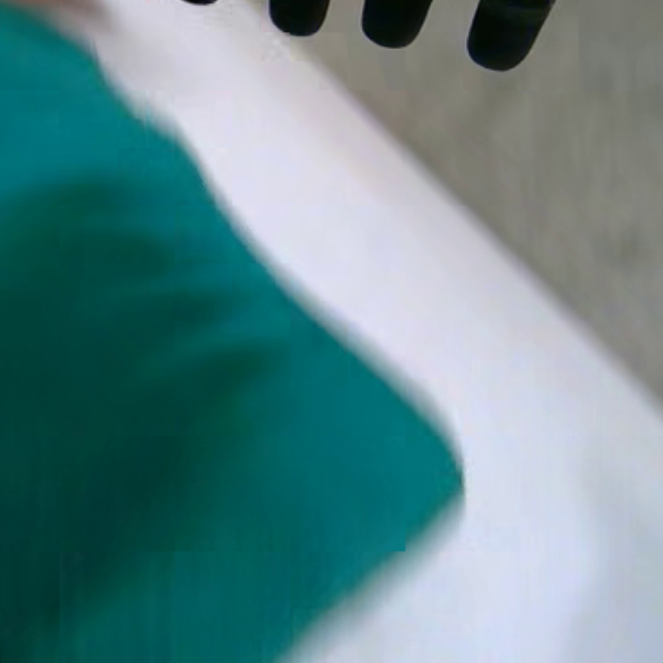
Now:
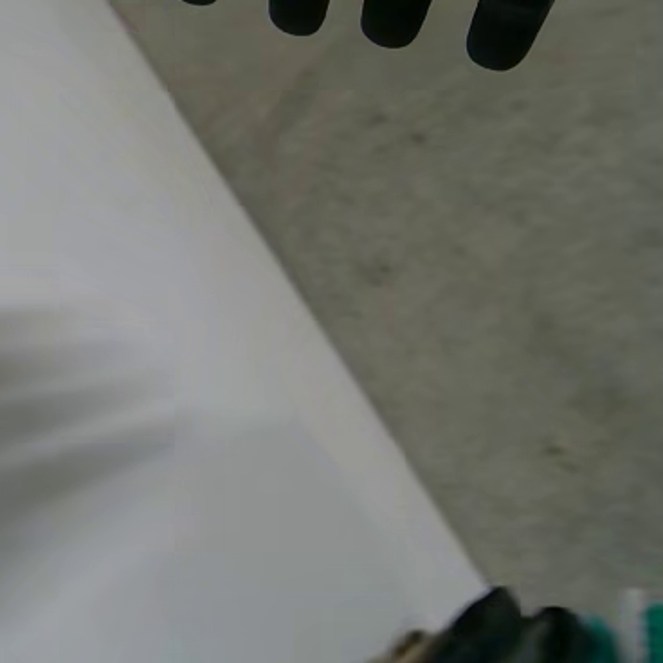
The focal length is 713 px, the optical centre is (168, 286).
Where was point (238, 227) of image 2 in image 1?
[467, 239]
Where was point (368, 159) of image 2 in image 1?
[600, 141]
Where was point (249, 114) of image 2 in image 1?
[451, 115]
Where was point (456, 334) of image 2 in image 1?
out of view
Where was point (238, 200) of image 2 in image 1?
[454, 207]
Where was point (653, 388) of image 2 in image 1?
out of view
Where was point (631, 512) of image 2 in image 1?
out of view
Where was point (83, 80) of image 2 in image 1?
[298, 128]
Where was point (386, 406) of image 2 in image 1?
out of view
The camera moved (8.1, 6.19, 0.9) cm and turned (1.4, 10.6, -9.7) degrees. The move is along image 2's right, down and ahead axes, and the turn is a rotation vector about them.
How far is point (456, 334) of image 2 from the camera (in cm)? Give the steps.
Same point in image 1: out of view, so can't triangulate
Estimated depth ≈ 60.7 cm
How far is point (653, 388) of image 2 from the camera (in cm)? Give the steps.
Same point in image 1: out of view, so can't triangulate
Estimated depth ≈ 54.0 cm
